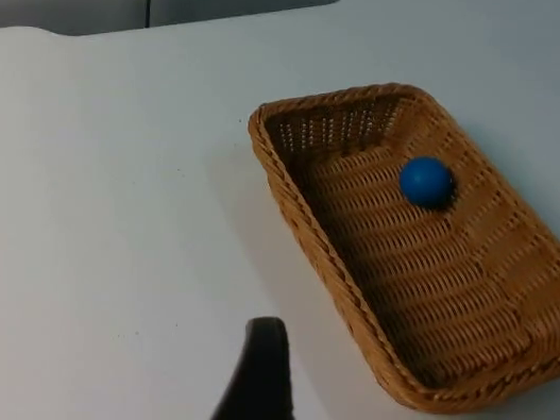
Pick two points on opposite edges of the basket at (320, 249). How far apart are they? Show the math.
Real size: about 29.7 cm
Opposite edges: (344, 91), (516, 393)
Size in pixels = sqrt((516 - 344)^2 + (393 - 91)^2) = 348 px
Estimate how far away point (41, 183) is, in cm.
57.3
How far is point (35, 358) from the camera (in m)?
0.467
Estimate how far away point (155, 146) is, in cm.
62.2
